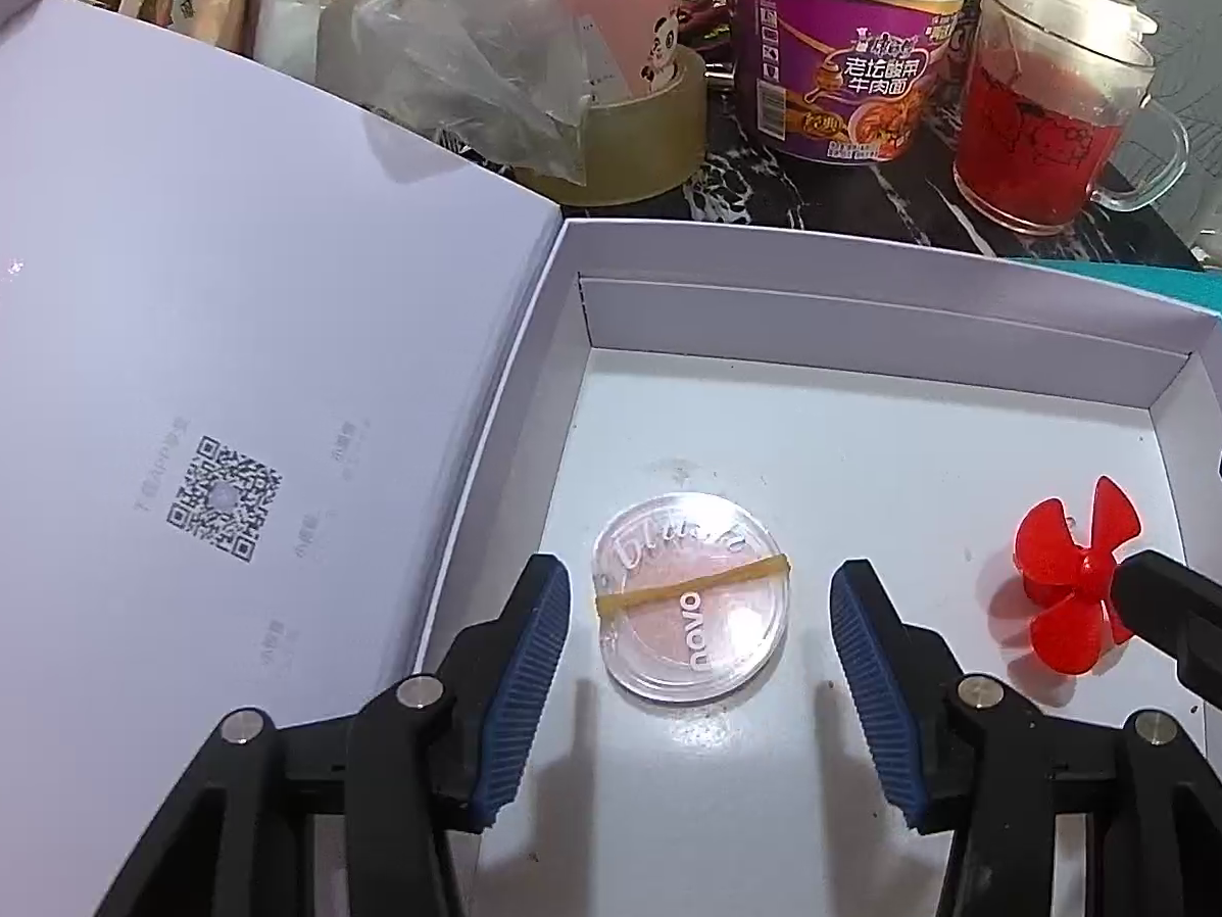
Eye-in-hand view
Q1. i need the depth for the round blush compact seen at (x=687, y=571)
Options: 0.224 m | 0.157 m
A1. 0.157 m

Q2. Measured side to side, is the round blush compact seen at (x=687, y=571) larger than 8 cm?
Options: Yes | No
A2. No

